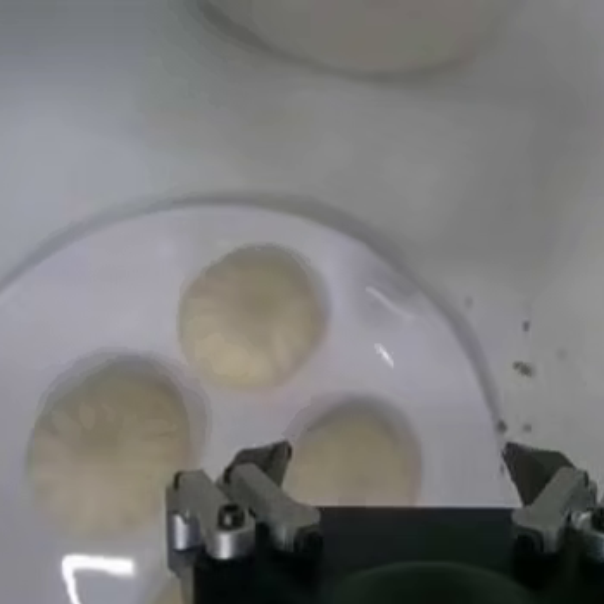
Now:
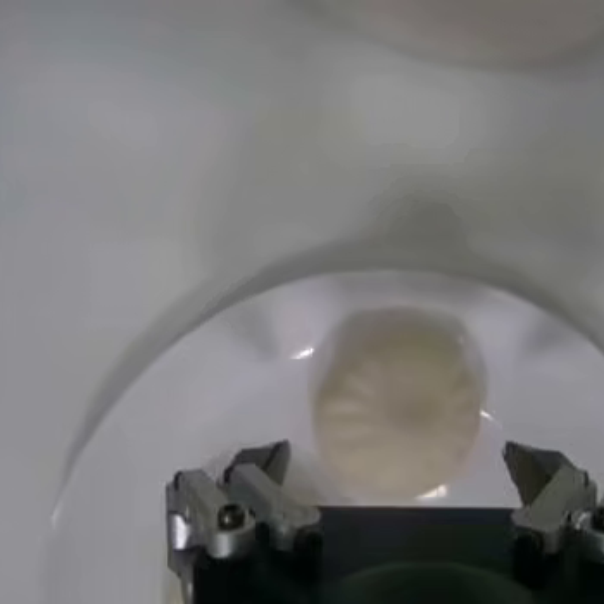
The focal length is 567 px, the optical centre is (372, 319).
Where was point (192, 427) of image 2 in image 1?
[70, 323]
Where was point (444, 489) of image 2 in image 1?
[285, 398]
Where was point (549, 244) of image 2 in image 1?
[393, 212]
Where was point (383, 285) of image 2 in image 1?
[250, 223]
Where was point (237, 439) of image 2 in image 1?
[109, 337]
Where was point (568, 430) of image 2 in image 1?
[395, 359]
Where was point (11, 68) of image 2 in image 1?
out of view
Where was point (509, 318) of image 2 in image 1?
[352, 262]
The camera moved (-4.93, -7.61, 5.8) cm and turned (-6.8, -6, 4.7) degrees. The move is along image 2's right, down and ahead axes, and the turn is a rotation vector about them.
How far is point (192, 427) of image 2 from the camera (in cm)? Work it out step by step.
Same point in image 1: (70, 323)
Lens distortion: small
Without the rotation = (70, 323) rotated by (6.8, 6, -4.7) degrees = (140, 278)
Parallax in y = 278 - 427 = -149 px
Pixels from centre = 278 - 319 = -41 px
Depth = (focal length * move down - pixels from centre * move ahead) / parallax = (567 * (-7.61) - (-41) * 5.8) / (-149) = (-4314.87 - (-237.8)) / (-149) = -4077.07 / (-149) = 27.4 cm
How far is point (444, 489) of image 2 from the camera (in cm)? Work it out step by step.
Same point in image 1: (285, 398)
Lens distortion: small
Without the rotation = (285, 398) rotated by (6.8, 6, -4.7) degrees = (349, 334)
Parallax in y = 334 - 489 = -155 px
Pixels from centre = 334 - 319 = 15 px
Depth = (focal length * move down - pixels from centre * move ahead) / parallax = (567 * (-7.61) - 15 * 5.8) / (-155) = (-4314.87 - 87) / (-155) = -4401.87 / (-155) = 28.4 cm
